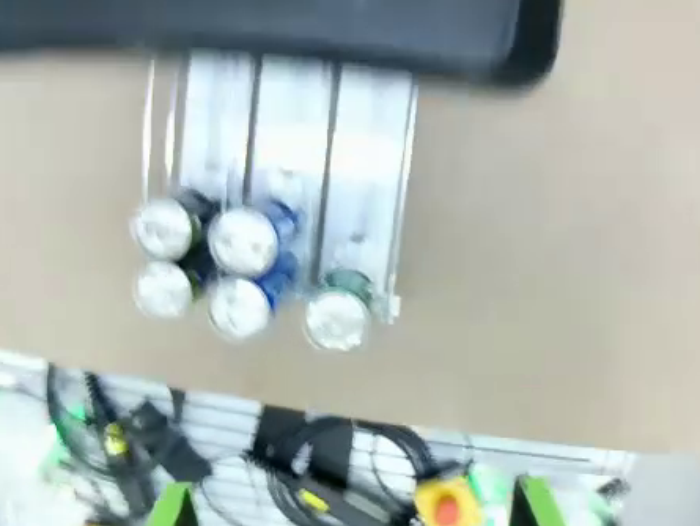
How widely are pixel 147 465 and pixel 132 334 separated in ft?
0.88

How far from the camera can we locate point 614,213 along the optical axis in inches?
20.75

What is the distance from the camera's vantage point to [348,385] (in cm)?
59.0

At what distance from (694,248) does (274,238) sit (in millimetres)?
428

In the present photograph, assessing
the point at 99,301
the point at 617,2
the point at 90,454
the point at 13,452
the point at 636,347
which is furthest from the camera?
the point at 90,454

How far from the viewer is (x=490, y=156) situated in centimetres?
52.8

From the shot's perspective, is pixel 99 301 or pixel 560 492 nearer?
pixel 99 301

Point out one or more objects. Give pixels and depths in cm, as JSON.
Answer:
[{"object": "can rack", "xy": [282, 111], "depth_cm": 53.1}]

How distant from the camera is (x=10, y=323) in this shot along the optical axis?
618 millimetres

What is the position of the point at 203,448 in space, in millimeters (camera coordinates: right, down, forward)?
(-216, 267, 789)

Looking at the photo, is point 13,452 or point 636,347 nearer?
point 636,347

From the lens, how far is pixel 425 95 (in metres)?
0.52

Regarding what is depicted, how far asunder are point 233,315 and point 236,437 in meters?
0.41

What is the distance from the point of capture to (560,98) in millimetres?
509

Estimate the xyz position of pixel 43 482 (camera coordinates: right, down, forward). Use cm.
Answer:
(-47.5, 32.5, 74.4)

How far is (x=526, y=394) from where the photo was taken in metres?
0.57

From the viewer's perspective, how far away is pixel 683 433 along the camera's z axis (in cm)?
56.7

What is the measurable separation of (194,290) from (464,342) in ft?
0.90
